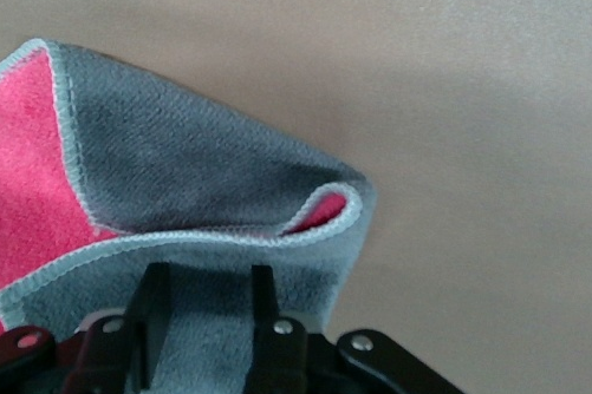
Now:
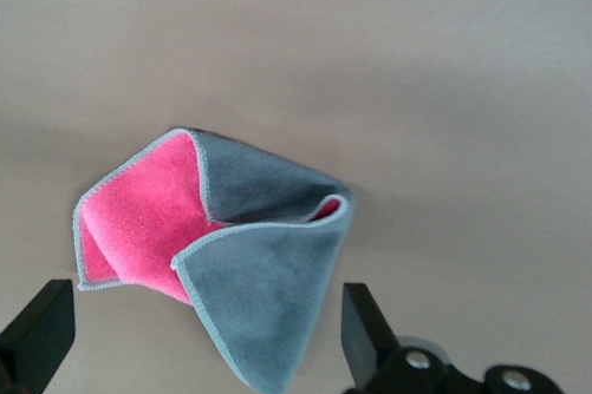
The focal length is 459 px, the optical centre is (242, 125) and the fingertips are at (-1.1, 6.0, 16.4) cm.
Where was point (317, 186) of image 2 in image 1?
[302, 169]
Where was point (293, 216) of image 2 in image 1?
[255, 224]
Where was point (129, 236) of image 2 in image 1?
out of view
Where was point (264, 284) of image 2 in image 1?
[193, 354]
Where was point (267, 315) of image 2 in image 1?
out of view
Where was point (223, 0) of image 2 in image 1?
out of view
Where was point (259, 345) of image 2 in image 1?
out of view
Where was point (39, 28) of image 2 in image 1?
out of view
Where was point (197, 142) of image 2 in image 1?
[57, 63]
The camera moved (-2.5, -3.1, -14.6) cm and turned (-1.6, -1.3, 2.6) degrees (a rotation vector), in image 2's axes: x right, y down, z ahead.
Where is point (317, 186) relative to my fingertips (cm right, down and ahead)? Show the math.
In image 1: (302, 169)
Lens distortion: small
Without the rotation = (302, 169) rotated by (1.6, 1.3, -2.6) degrees = (314, 153)
Parallax in y = 153 - 186 = -33 px
Pixels from centre = 153 - 125 = 28 px
Depth = (focal length * move down - pixels from centre * move ahead) / parallax = (459 * (-3.1) - 28 * (-14.6)) / (-33) = (-1422.9 - (-408.8)) / (-33) = -1014.1 / (-33) = 30.7 cm
Right of the camera = (x - centre x) * depth / focal length = (317 - 242) * 30.7 / 459 = 5.0 cm
Down from the camera = (y - centre y) * depth / focal length = (186 - 125) * 30.7 / 459 = 4.1 cm
Offset = (right, down, depth) - fingertips = (5.0, 4.1, 30.7) - (-1.1, 6.0, 16.4) = (6.1, -1.9, 14.3) cm
Between the fingers? no
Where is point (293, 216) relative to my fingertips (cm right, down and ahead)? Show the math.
In image 1: (255, 224)
Lens distortion: small
Without the rotation = (255, 224) rotated by (1.6, 1.3, -2.6) degrees = (269, 210)
Parallax in x = 269 - 293 = -24 px
Pixels from centre = 269 - 242 = 27 px
Depth = (focal length * move right - pixels from centre * move ahead) / parallax = (459 * (-2.5) - 27 * (-14.6)) / (-24) = (-1147.5 - (-394.2)) / (-24) = -753.3 / (-24) = 31.4 cm
Right of the camera = (x - centre x) * depth / focal length = (293 - 242) * 31.4 / 459 = 3.5 cm
Down from the camera = (y - centre y) * depth / focal length = (216 - 125) * 31.4 / 459 = 6.2 cm
Offset = (right, down, depth) - fingertips = (3.5, 6.2, 31.4) - (-1.1, 6.0, 16.4) = (4.6, 0.2, 15.0) cm
Between the fingers? no
